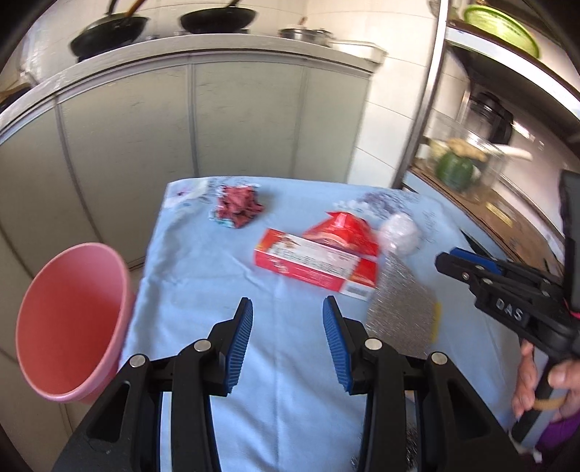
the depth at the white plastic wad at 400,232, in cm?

26.6 cm

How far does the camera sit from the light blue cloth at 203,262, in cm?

24.8 cm

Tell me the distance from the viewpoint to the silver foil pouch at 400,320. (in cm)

19.9 cm

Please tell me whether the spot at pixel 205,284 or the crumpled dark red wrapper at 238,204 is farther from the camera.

the crumpled dark red wrapper at 238,204

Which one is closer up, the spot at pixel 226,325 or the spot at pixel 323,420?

the spot at pixel 226,325

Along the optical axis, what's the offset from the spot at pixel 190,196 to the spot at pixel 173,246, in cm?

-6.9 cm

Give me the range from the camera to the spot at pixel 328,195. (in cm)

36.8 cm

